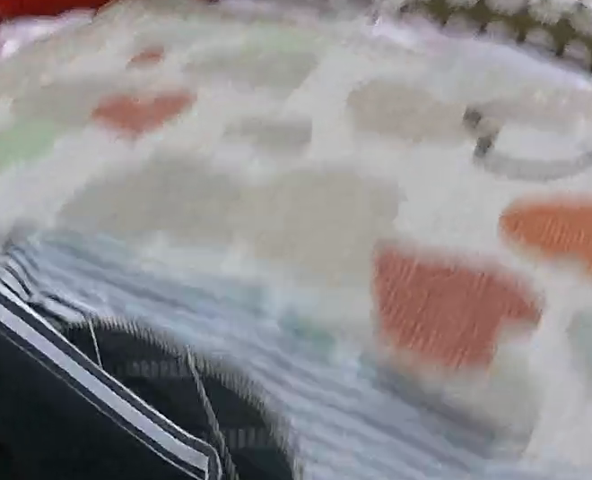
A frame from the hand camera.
What is the depth value of the dotted bolster @ column 553, row 21? approximately 57.6 centimetres
i need the depth for pixel column 6, row 414 approximately 14.3 centimetres
How much distance lies between pixel column 22, row 79 and pixel column 346, row 159, point to point? approximately 38.0 centimetres
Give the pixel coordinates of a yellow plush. No yellow plush in view, so I can't say.
